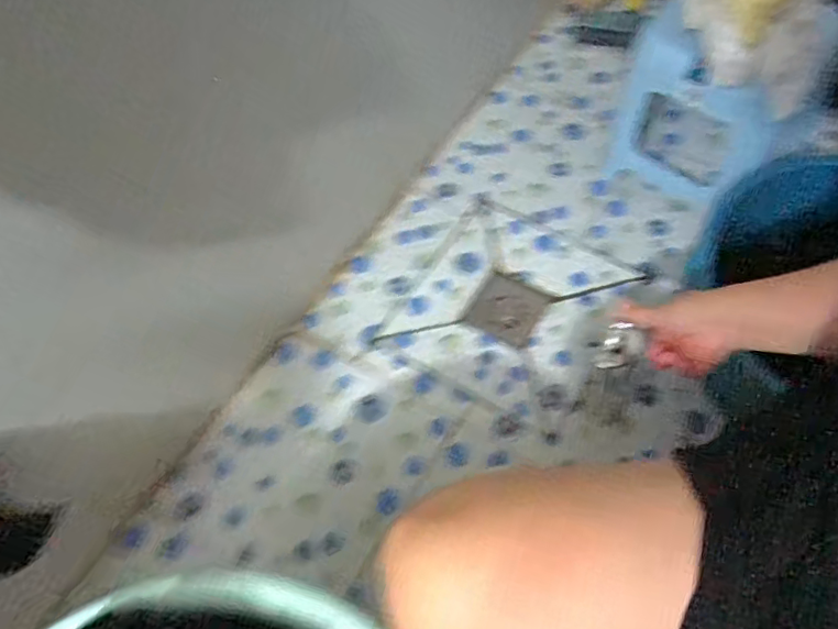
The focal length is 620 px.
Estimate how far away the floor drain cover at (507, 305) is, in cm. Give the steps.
Endpoints: (474, 294), (535, 329)
True span ≈ 10.6 cm
Span in the image = √((535 - 474)² + (329 - 294)²) = 70 px
Depth = focal length × true span / span in the image = 620 × 10.6 / 70 = 93.9 cm
